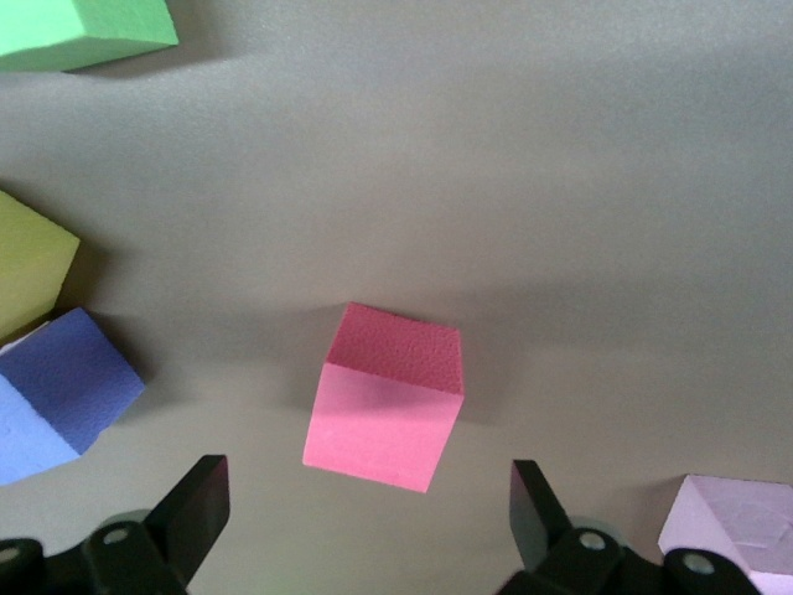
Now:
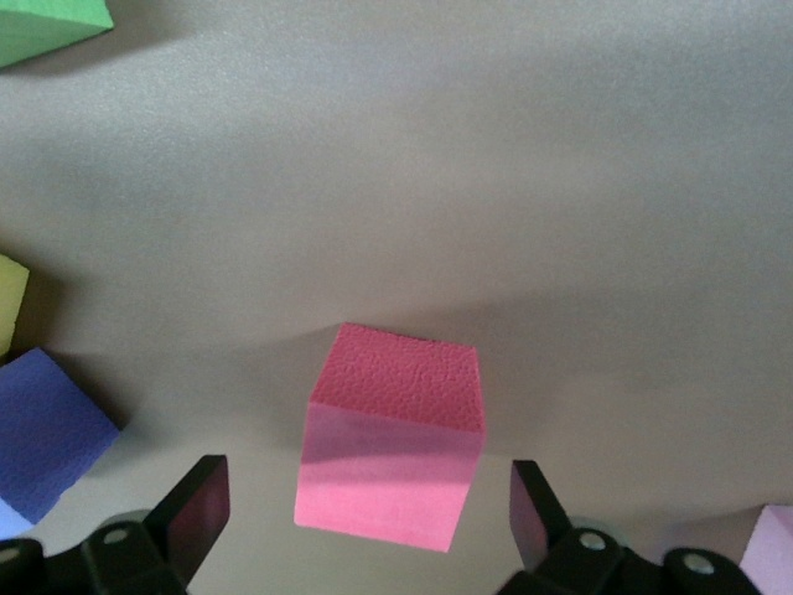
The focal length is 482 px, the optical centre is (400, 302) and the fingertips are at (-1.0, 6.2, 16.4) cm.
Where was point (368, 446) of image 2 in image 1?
[369, 402]
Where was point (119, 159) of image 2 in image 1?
[170, 151]
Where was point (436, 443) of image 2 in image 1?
[423, 402]
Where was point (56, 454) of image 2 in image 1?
[95, 399]
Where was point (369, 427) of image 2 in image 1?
[371, 386]
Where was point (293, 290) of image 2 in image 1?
[309, 272]
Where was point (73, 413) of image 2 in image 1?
[108, 366]
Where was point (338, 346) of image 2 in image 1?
[346, 321]
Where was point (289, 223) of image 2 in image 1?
[310, 214]
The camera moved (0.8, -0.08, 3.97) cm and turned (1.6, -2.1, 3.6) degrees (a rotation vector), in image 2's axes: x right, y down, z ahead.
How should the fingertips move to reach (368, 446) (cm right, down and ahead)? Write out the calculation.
In image 1: (369, 402)
Lens distortion: small
Without the rotation = (369, 402) rotated by (-1.6, 2.1, -3.6) degrees = (393, 417)
Parallax in y = 417 - 446 = -29 px
Pixels from centre = 417 - 302 = 115 px
Depth = (focal length · move down - pixels from centre · move ahead) / parallax = (482 · (-0.08) - 115 · 3.97) / (-29) = (-38.56 - 456.55) / (-29) = -495.11 / (-29) = 17.1 cm
Right of the camera = (x - centre x) · depth / focal length = (368 - 400) · 17.1 / 482 = -1.1 cm
Down from the camera = (y - centre y) · depth / focal length = (446 - 302) · 17.1 / 482 = 5.1 cm
Offset = (right, down, depth) - fingertips = (-1.1, 5.1, 17.1) - (-1.0, 6.2, 16.4) = (-0.1, -1.1, 0.7) cm
Between the fingers? maybe
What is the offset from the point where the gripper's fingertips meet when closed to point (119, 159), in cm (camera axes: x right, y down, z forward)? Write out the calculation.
In image 1: (170, 151)
Lens distortion: small
Without the rotation = (170, 151) rotated by (-1.6, 2.1, -3.6) degrees = (185, 182)
Parallax in x = 185 - 119 = 66 px
Pixels from centre = 185 - 400 = -215 px
Depth = (focal length · move right - pixels from centre · move ahead) / parallax = (482 · 0.8 - (-215) · 3.97) / 66 = (385.6 - (-853.55)) / 66 = 1239.15 / 66 = 18.8 cm
Right of the camera ≈ -11.1 cm
Down from the camera ≈ -5.7 cm
Offset = (right, down, depth) - fingertips = (-11.1, -5.7, 18.8) - (-1.0, 6.2, 16.4) = (-10.1, -11.9, 2.4) cm
Between the fingers? no
